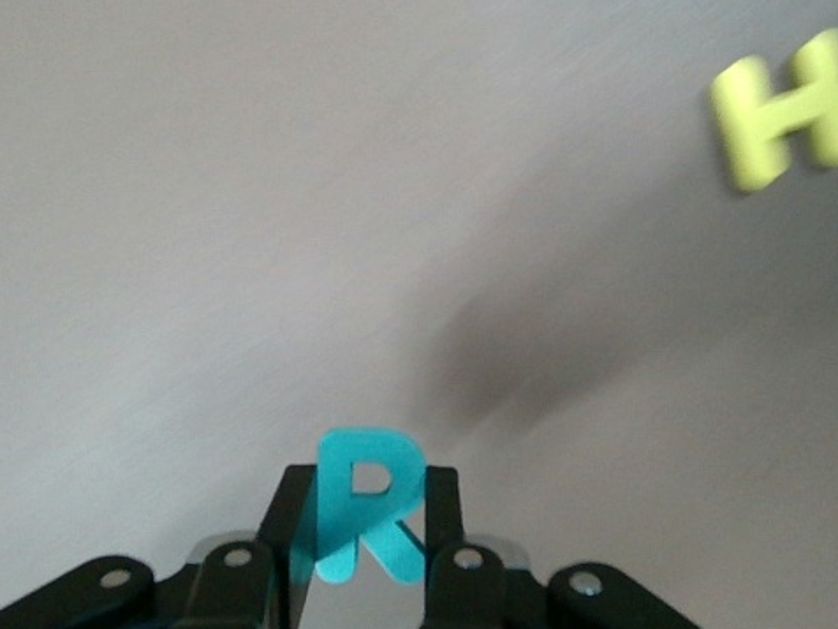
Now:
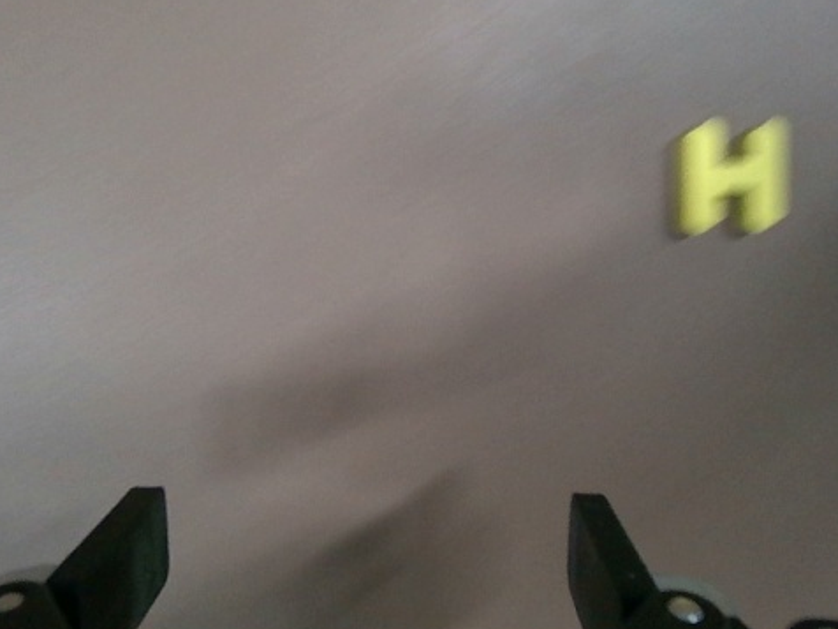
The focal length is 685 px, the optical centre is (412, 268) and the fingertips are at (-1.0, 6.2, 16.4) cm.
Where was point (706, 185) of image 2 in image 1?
[758, 129]
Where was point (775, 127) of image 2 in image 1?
[827, 43]
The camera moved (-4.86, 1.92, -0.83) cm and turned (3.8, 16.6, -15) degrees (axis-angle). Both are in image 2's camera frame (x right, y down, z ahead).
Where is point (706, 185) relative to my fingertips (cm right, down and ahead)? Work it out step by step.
Match in image 1: (758, 129)
Lens distortion: small
With the camera's turn undone = (758, 129) rotated by (-3.8, -16.6, 15) degrees = (551, 247)
Shift in x = 551 - 706 = -155 px
Pixels from centre = 551 - 412 = 139 px
Depth = (focal length * move right - pixels from centre * move ahead) / shift = (685 * (-4.86) - 139 * (-0.83)) / (-155) = (-3329.1 - (-115.37)) / (-155) = -3213.73 / (-155) = 20.7 cm
Right of the camera = (x - centre x) * depth / focal length = (706 - 412) * 20.7 / 685 = 8.9 cm
Down from the camera = (y - centre y) * depth / focal length = (185 - 268) * 20.7 / 685 = -2.5 cm
Offset = (right, down, depth) - fingertips = (8.9, -2.5, 20.7) - (-1.0, 6.2, 16.4) = (9.9, -8.7, 4.3) cm
Between the fingers? no
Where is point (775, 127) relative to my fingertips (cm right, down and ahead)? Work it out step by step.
Match in image 1: (827, 43)
Lens distortion: small
With the camera's turn undone = (827, 43) rotated by (-3.8, -16.6, 15) degrees = (620, 191)
Shift in x = 620 - 775 = -155 px
Pixels from centre = 620 - 412 = 208 px
Depth = (focal length * move right - pixels from centre * move ahead) / shift = (685 * (-4.86) - 208 * (-0.83)) / (-155) = (-3329.1 - (-172.64)) / (-155) = -3156.46 / (-155) = 20.4 cm
Right of the camera = (x - centre x) * depth / focal length = (775 - 412) * 20.4 / 685 = 10.8 cm
Down from the camera = (y - centre y) * depth / focal length = (127 - 268) * 20.4 / 685 = -4.2 cm
Offset = (right, down, depth) - fingertips = (10.8, -4.2, 20.4) - (-1.0, 6.2, 16.4) = (11.8, -10.4, 4.0) cm
Between the fingers? no
